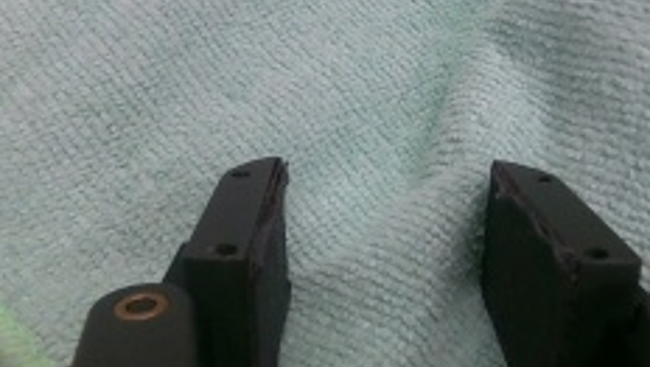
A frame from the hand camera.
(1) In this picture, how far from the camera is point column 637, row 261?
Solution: 0.069 m.
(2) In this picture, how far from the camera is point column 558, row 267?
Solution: 0.071 m.
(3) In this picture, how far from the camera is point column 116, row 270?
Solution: 0.093 m.
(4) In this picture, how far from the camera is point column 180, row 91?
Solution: 0.110 m.
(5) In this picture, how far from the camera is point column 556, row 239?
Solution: 0.075 m.
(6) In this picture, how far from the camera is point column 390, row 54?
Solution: 0.124 m.
